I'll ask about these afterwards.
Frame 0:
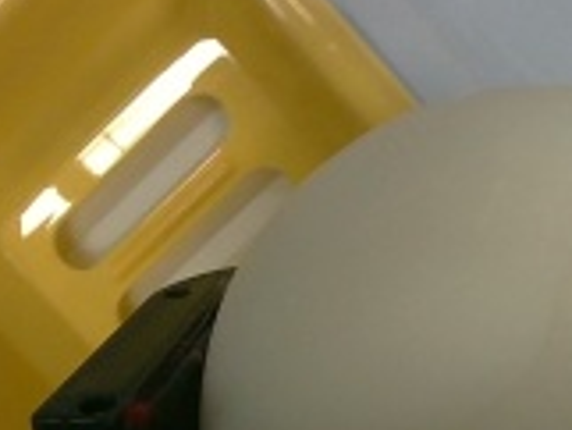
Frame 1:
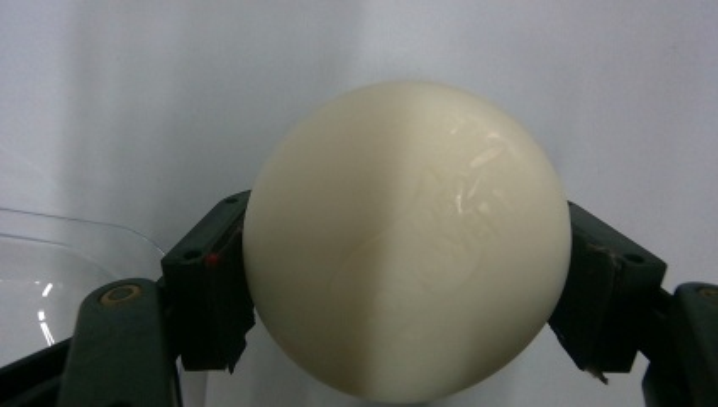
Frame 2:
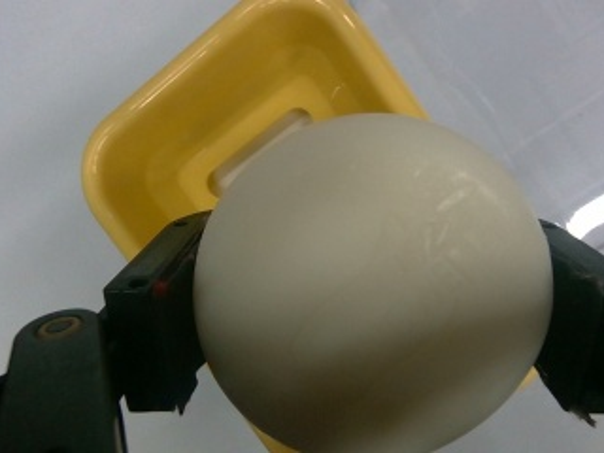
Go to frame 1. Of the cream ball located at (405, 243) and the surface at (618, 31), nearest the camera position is the cream ball located at (405, 243).
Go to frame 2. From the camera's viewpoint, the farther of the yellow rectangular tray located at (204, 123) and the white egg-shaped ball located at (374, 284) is the yellow rectangular tray.
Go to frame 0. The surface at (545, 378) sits 6 cm from the camera.
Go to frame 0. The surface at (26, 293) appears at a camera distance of 16 cm.
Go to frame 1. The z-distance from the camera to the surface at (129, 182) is 10 cm.
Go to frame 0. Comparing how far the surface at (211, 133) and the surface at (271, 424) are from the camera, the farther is the surface at (211, 133).
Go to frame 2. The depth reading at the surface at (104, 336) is 7 cm.
